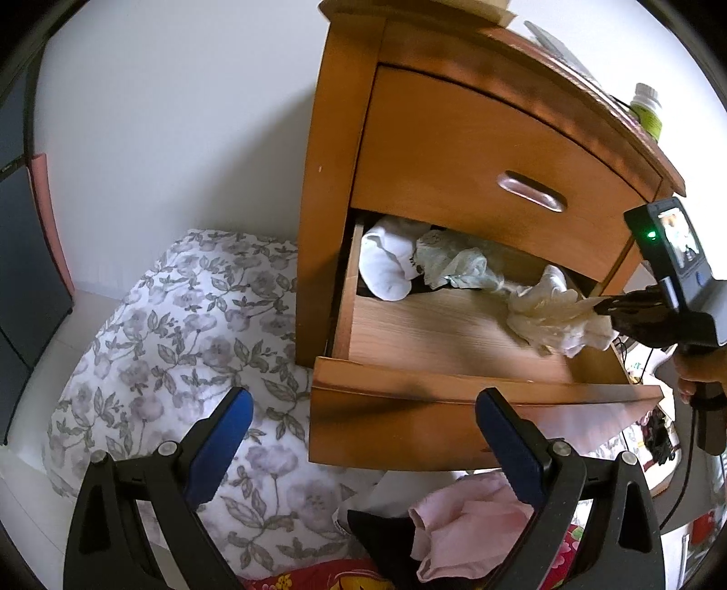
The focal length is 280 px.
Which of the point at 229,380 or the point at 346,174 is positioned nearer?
the point at 346,174

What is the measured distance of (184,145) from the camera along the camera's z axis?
53.3cm

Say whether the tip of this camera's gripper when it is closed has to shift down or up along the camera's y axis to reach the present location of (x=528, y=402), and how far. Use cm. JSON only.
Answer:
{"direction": "down", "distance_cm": 2.0}

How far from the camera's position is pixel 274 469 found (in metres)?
0.316

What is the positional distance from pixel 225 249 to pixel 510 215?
628 millimetres

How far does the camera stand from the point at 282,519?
10.56 inches

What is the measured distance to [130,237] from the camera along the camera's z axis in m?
0.723

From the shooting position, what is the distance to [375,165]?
0.237 metres

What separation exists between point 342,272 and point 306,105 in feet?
1.487

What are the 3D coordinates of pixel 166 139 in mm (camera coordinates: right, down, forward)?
(-538, -476, 511)

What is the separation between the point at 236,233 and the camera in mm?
687

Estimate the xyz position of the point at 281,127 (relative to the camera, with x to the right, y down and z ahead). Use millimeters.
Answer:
(-188, -427, 521)

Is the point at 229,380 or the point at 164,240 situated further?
the point at 164,240

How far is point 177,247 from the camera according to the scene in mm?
606

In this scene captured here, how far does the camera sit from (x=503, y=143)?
0.678 ft

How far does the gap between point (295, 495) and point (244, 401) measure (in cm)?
27.9

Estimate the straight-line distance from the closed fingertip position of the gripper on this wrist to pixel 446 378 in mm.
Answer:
48

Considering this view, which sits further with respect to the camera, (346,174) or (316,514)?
(316,514)

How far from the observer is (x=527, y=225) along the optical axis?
26.4 centimetres

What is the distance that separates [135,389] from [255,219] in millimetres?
526

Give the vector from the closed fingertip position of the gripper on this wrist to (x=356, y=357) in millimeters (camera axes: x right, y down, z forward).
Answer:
(-6, 9, 131)

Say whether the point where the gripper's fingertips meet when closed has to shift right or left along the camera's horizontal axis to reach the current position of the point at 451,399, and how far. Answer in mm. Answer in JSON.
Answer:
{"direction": "right", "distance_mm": 47}

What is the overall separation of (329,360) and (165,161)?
821 mm

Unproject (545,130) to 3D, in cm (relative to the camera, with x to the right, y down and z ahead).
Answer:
(18.0, -17.9, 18.6)

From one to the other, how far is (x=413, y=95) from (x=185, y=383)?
48.3 centimetres

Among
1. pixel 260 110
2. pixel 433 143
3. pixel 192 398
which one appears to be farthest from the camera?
pixel 260 110

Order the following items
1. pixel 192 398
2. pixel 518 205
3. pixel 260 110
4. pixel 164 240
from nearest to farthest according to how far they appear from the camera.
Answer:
pixel 518 205, pixel 192 398, pixel 260 110, pixel 164 240
